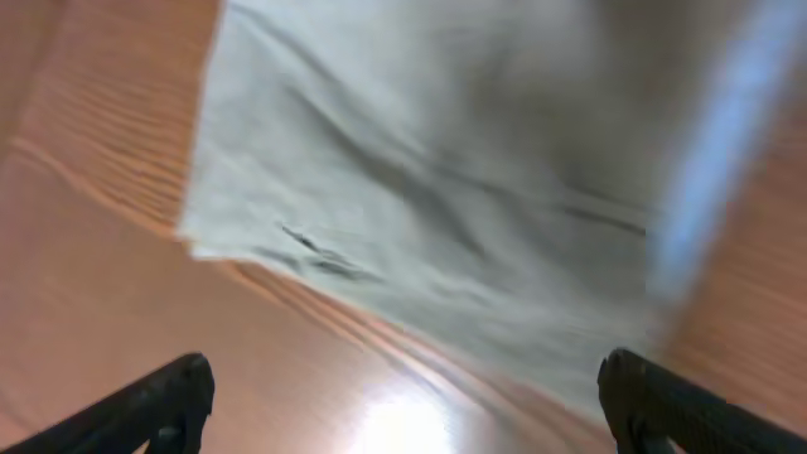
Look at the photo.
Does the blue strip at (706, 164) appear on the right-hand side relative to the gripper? Yes.
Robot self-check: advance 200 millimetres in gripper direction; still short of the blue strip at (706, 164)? No.
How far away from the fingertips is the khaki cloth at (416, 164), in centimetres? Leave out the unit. 16.6
